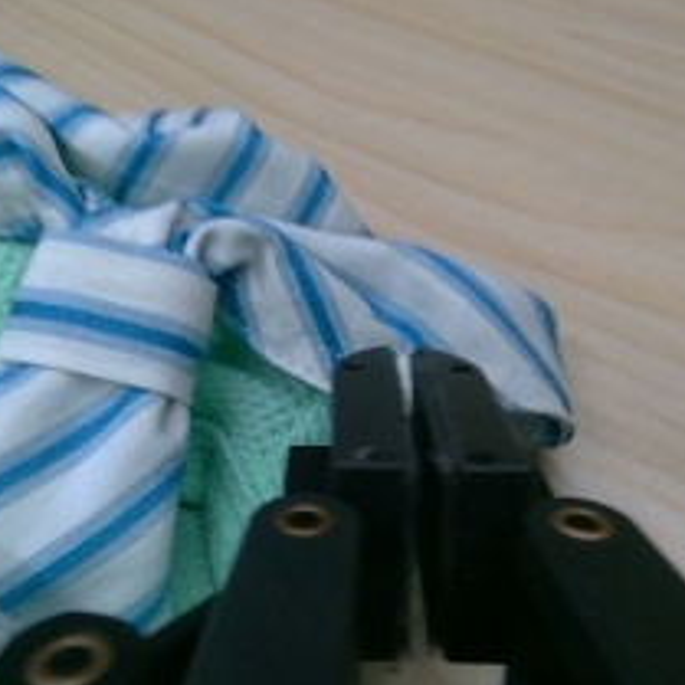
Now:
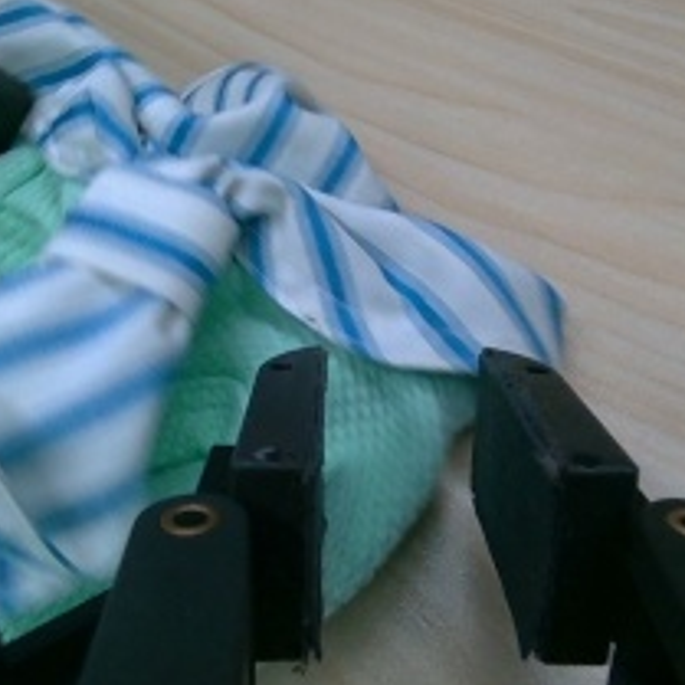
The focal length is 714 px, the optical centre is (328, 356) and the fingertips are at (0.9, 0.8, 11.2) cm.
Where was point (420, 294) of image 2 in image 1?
[413, 326]
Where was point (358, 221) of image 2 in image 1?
[339, 256]
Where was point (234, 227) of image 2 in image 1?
[212, 288]
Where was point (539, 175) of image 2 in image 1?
[536, 203]
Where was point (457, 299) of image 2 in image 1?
[453, 331]
